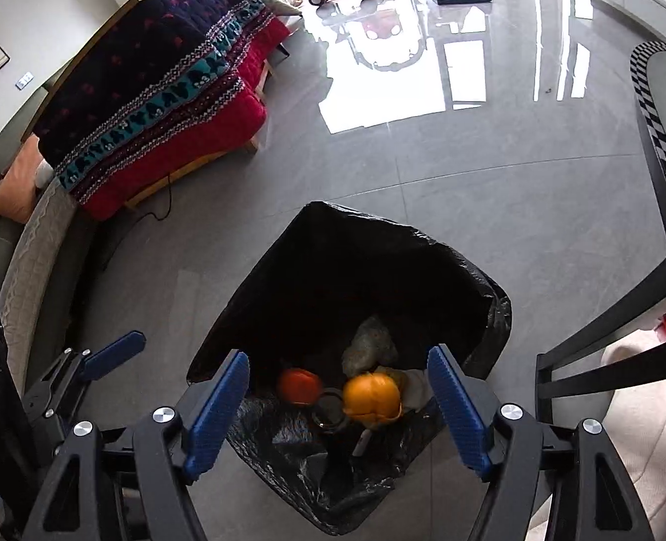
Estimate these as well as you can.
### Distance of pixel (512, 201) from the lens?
Approximately 56.7 centimetres

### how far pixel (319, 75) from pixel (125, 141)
Approximately 81.1 centimetres

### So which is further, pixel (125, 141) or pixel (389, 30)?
Pixel (389, 30)

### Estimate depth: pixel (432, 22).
Approximately 109.6 centimetres

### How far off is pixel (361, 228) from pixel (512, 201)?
Approximately 39.6 centimetres

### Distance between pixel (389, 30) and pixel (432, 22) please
Approximately 23.4 centimetres

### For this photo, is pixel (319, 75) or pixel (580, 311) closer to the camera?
Pixel (580, 311)

